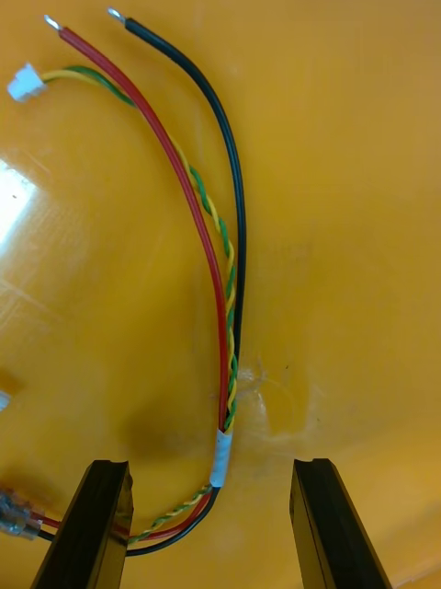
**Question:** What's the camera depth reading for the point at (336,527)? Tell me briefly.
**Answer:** Roughly 7.8 cm from the viewpoint.

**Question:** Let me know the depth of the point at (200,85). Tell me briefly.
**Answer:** 6.6 cm.

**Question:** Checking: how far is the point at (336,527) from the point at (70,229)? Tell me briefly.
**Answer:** Best guess: 8.7 cm.

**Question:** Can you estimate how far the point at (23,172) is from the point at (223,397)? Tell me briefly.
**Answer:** approx 7.3 cm

